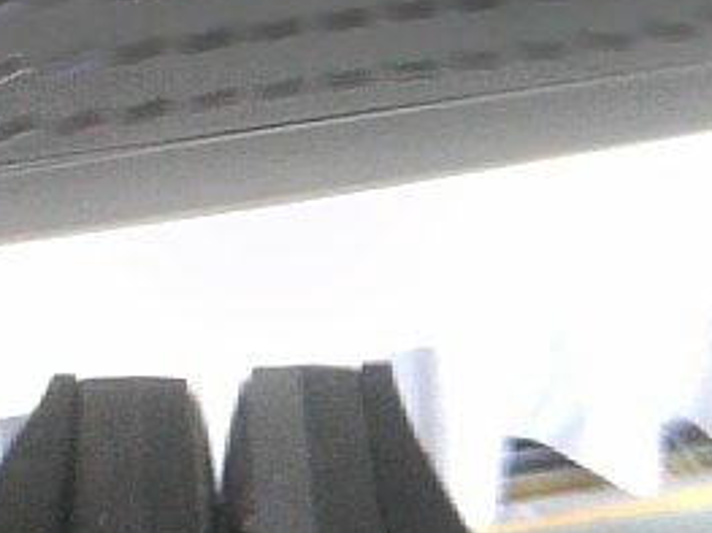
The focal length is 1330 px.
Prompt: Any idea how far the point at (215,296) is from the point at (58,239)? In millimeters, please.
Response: 42 mm

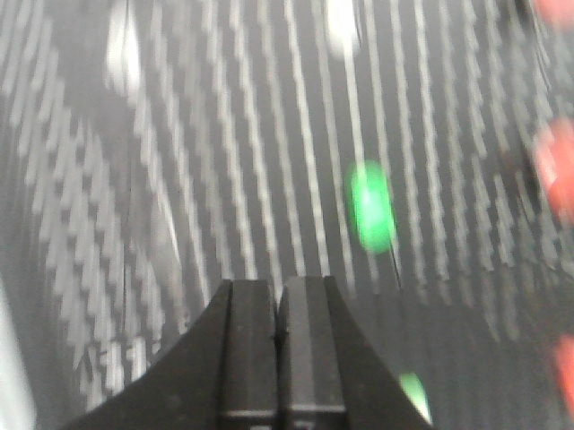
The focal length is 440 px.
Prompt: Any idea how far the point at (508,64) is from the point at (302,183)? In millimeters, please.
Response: 149 mm

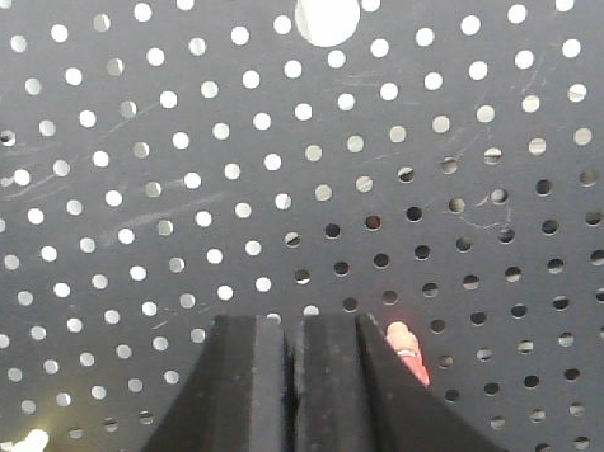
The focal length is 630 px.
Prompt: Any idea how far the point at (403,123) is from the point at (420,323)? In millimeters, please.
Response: 82 mm

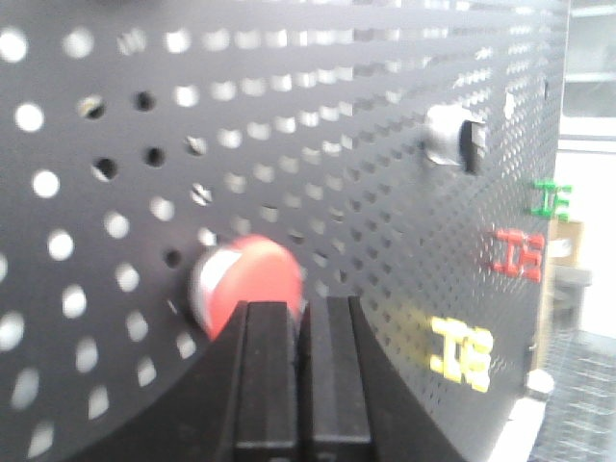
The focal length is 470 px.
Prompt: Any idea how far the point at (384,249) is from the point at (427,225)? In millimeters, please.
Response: 64 mm

